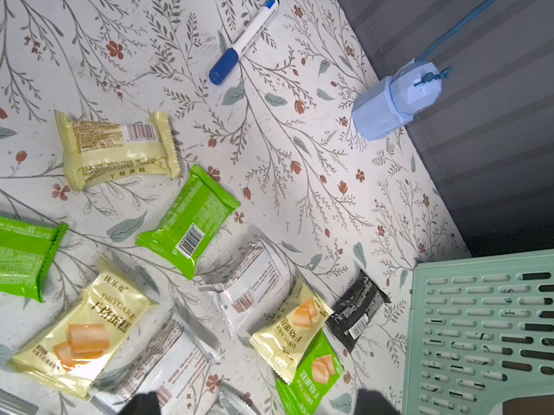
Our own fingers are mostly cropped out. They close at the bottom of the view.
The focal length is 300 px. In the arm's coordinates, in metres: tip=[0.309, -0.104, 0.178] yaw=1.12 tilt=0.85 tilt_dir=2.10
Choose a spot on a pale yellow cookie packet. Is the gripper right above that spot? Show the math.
Pale yellow cookie packet: pixel (281, 342)
Going straight down, the gripper lands at: (138, 347)
Error right in the picture ≈ 0.121 m
Error up in the picture ≈ -0.002 m
Picture right, in the arm's axes = (cos(yaw), sin(yaw)) = (cos(1.12), sin(1.12)) = (0.436, 0.900)
Picture up, in the arm's axes = (-sin(yaw), cos(yaw)) = (-0.900, 0.436)
Move = error right × picture right + error up × picture up = 0.121 × (0.436, 0.900) + (-0.002) × (-0.900, 0.436) = (0.055, 0.108) m
Goal = tip + move = (0.309, -0.104) + (0.055, 0.108) = (0.364, 0.004) m
Distance to move = √(0.055² + 0.108²) = 0.121 m
Lined up (within 0.02 m)? 0.121 ≥ 0.02, so no
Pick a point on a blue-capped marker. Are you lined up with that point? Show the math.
Blue-capped marker: pixel (228, 62)
Going straight down, the gripper lands at: (138, 347)
Error right in the picture ≈ 0.066 m
Error up in the picture ≈ 0.256 m
Picture right, in the arm's axes = (cos(yaw), sin(yaw)) = (cos(1.12), sin(1.12)) = (0.436, 0.900)
Picture up, in the arm's axes = (-sin(yaw), cos(yaw)) = (-0.900, 0.436)
Move = error right × picture right + error up × picture up = 0.066 × (0.436, 0.900) + 0.256 × (-0.900, 0.436) = (-0.202, 0.171) m
Goal = tip + move = (0.309, -0.104) + (-0.202, 0.171) = (0.107, 0.067) m
Distance to move = √((-0.202)² + 0.171²) = 0.265 m
Lined up (within 0.02 m)? 0.265 ≥ 0.02, so no
